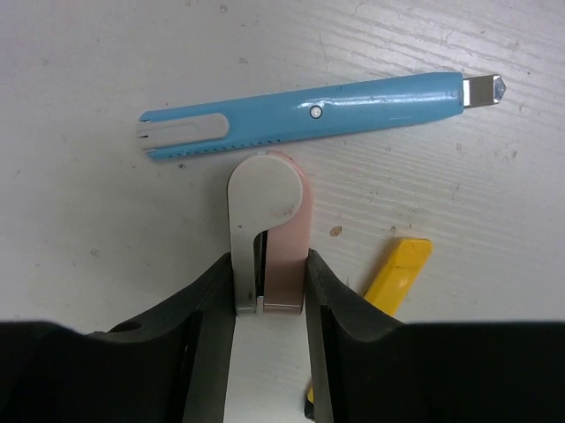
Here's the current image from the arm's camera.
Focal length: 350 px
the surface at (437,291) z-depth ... 156mm
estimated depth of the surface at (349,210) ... 147mm
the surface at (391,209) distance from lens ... 147mm
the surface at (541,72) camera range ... 135mm
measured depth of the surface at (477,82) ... 134mm
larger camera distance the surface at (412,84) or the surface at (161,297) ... the surface at (161,297)
